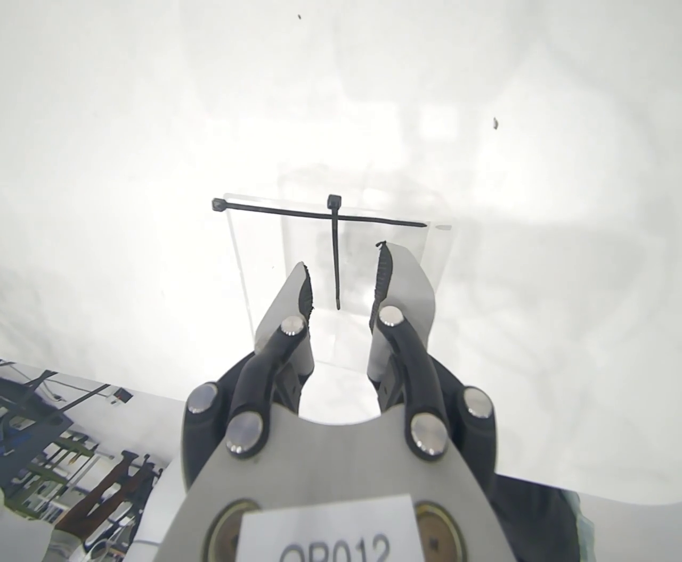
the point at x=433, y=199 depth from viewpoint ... 116 millimetres
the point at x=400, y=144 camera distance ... 107 millimetres
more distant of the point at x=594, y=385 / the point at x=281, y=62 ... the point at x=594, y=385
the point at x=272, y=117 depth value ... 111 millimetres
